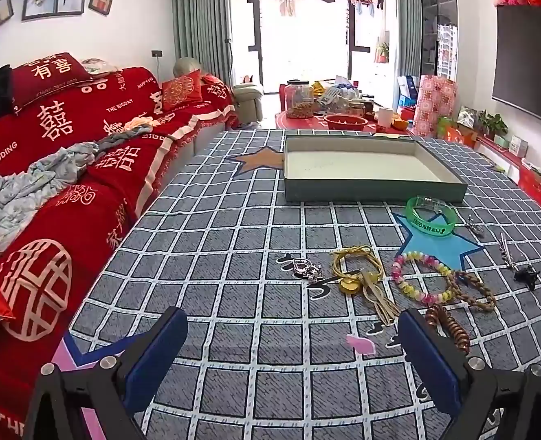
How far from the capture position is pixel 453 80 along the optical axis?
74.96 inches

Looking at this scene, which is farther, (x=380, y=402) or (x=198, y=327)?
(x=198, y=327)

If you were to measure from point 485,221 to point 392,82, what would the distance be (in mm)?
3573

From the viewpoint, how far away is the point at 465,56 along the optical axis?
167.1 cm

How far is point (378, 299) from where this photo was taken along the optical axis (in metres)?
0.19

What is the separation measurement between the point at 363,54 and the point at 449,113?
2709 millimetres

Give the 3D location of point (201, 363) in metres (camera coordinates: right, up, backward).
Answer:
(-0.056, -0.109, -0.167)

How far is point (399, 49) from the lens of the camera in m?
2.54

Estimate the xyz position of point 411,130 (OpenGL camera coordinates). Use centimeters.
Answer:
(155.2, 103.8, -237.4)

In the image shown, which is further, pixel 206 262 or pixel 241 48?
pixel 241 48

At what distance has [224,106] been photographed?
2135 millimetres

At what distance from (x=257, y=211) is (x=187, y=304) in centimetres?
15.6

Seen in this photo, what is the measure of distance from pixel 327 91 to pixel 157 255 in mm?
1487

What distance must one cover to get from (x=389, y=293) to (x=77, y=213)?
0.88 metres

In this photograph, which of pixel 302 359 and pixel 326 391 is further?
pixel 302 359

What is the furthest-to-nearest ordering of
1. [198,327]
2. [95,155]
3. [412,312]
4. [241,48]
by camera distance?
[241,48]
[95,155]
[198,327]
[412,312]

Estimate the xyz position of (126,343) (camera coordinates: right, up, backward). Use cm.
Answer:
(-13.2, -10.6, -17.9)

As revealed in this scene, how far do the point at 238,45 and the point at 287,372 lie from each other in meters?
4.55

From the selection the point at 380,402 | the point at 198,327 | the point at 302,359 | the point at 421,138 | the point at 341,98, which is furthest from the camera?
the point at 341,98

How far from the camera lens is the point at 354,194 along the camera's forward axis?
0.33 m

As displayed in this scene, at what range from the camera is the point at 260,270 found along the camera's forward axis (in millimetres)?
243

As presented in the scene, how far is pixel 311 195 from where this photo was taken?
1.098 ft

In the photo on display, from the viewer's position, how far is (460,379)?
0.156ft
